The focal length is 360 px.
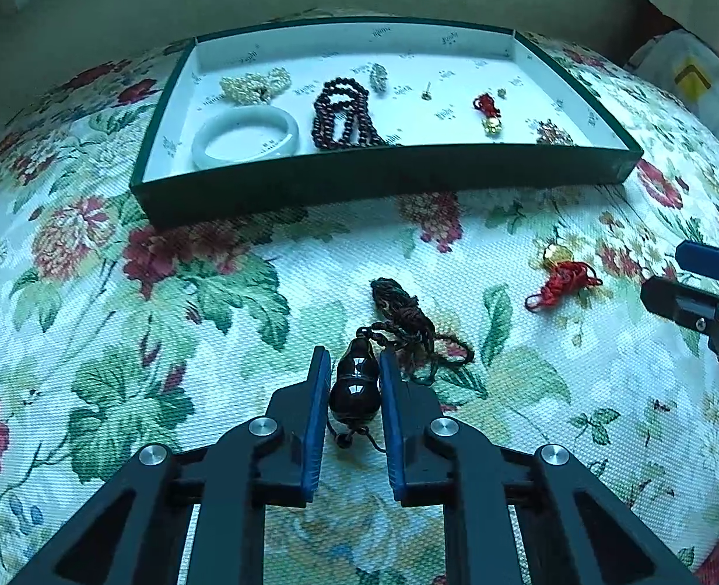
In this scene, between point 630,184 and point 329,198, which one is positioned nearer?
point 329,198

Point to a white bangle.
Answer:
(246,137)

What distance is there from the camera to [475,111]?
9.60 inches

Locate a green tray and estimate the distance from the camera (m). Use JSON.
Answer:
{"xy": [385, 180], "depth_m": 0.180}

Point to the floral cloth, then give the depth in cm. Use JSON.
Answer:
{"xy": [93, 302], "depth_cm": 15.2}

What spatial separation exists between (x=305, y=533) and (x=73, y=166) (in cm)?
29.3

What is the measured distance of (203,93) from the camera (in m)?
0.246

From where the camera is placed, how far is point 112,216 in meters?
0.179

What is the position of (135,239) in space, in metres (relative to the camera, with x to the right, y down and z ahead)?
(-0.126, -0.028, 0.172)

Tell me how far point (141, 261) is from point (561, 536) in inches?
7.97

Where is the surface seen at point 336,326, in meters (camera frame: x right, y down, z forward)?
(-0.010, 0.015, 0.155)

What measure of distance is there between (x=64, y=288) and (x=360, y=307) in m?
0.169

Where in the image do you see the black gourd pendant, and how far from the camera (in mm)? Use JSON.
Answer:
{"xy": [354, 382], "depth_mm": 107}

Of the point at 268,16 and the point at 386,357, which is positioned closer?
the point at 386,357

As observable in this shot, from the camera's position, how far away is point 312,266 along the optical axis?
169 millimetres

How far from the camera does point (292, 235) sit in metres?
0.178

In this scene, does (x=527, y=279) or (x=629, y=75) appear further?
(x=629, y=75)

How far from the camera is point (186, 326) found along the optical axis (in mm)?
150

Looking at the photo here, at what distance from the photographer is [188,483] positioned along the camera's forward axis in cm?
6.2

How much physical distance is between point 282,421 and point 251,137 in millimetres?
193

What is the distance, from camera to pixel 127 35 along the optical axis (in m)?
0.348

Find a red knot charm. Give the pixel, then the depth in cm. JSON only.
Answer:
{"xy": [563, 282], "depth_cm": 15.7}
